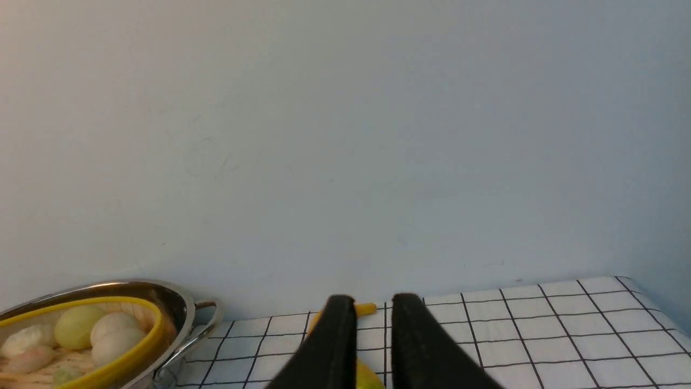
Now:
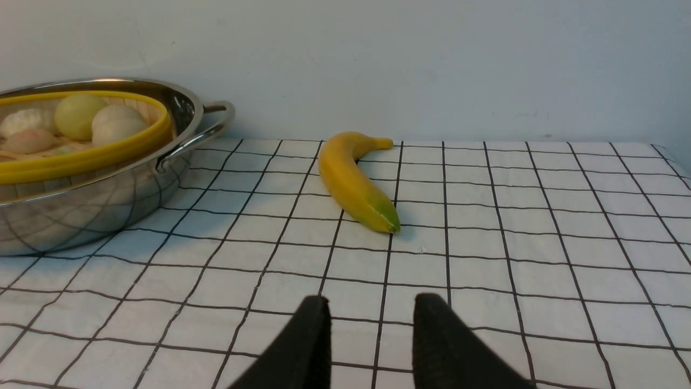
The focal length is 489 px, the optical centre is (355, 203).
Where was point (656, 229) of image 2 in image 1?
[633, 372]
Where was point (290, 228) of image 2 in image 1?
out of view
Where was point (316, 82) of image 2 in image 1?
[298, 260]
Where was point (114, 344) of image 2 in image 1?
out of view
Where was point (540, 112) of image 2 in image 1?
[506, 261]
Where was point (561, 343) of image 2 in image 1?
out of view
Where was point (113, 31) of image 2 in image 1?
[109, 241]
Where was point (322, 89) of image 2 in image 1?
[304, 266]
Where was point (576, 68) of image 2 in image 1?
[529, 221]
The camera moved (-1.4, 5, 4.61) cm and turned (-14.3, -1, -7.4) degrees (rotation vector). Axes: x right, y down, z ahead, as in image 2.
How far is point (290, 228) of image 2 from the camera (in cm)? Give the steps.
Same point in image 1: out of view, so can't triangulate
Depth ≈ 44.5 cm
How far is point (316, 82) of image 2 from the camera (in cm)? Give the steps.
Same point in image 1: (298, 260)
Lens distortion: small
Corrected for the turn = (298, 260) rotated by (14.3, 1, 7.4) degrees = (307, 130)
Shift in y = 130 - 82 = 48 px
Pixels from centre = 130 - 203 = -73 px
Depth = (focal length * move down - pixels from centre * move ahead) / shift = (489 * 5 - (-73) * 4.61) / 48 = (2445 - (-336.53)) / 48 = 2781.53 / 48 = 57.9 cm
